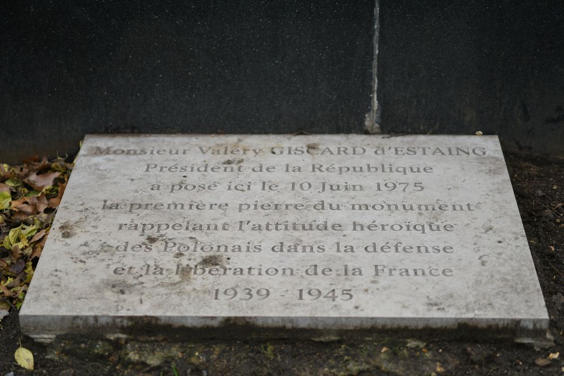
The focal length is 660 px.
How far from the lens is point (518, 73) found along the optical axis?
3535 millimetres

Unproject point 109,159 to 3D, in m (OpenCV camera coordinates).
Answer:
(-0.88, -0.15, 3.40)

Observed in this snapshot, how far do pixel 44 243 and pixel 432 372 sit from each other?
179 cm

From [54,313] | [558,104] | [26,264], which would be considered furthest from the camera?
[558,104]

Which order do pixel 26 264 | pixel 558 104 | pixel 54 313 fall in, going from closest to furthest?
pixel 54 313 < pixel 26 264 < pixel 558 104

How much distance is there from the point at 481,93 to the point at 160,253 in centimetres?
194

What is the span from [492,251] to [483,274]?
6.1 inches

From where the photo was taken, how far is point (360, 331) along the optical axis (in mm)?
2566

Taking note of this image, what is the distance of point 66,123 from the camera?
3.67m

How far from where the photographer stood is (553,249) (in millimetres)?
3104

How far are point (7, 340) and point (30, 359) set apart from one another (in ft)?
0.59

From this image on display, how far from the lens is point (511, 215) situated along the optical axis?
9.79 ft

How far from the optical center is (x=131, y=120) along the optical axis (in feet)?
12.0

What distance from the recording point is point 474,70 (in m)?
3.54

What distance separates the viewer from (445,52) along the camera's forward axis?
11.5 ft

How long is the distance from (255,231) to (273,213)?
0.15 m

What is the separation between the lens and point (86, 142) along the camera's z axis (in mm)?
3562

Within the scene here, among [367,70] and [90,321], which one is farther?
[367,70]

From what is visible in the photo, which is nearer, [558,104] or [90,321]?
[90,321]

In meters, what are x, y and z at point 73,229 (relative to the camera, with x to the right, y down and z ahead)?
(-0.93, 0.18, 2.95)

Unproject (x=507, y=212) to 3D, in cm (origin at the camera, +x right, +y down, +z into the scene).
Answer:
(102, 11, 300)

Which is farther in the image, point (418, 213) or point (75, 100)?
point (75, 100)

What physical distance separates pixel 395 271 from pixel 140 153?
1505 mm
